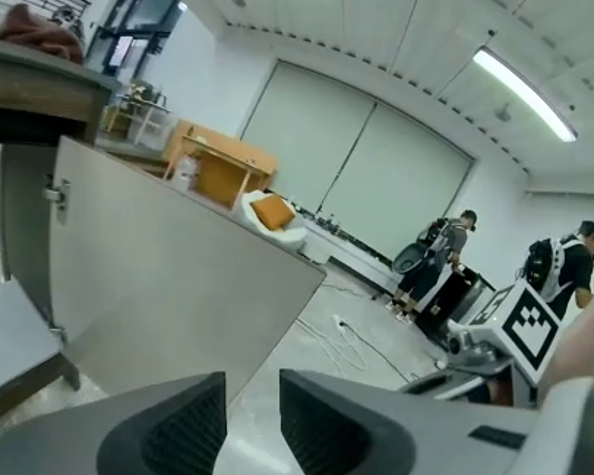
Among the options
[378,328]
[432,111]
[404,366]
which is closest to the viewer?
[404,366]

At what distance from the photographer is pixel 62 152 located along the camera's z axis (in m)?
0.18

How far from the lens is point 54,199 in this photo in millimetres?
195

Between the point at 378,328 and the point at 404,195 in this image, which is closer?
the point at 378,328

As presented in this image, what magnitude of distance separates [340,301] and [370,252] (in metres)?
1.68

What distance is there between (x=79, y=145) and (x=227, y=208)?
9.993ft

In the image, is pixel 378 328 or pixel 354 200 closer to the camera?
pixel 378 328

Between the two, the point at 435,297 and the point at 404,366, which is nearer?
the point at 404,366

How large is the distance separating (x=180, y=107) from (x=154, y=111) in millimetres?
498

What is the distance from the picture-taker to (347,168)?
349.8cm

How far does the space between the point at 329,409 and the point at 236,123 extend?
4.02m

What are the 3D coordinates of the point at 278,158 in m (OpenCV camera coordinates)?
(-0.267, -1.283, 3.555)

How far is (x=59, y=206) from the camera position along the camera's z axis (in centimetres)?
19.8

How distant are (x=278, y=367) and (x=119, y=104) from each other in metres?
4.89

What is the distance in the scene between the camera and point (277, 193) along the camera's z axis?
11.921ft

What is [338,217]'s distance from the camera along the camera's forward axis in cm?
357.8

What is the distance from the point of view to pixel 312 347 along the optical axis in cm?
125.0

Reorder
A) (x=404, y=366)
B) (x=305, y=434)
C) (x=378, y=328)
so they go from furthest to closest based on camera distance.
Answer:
(x=378, y=328) > (x=404, y=366) > (x=305, y=434)

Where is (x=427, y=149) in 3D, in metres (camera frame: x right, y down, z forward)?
(2.090, -1.397, 3.346)

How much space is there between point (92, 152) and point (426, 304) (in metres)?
3.87

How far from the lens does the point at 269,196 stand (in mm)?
2701

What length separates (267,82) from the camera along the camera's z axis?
3.38 meters

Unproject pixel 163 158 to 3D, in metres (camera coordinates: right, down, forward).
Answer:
(-2.120, -1.366, 3.160)
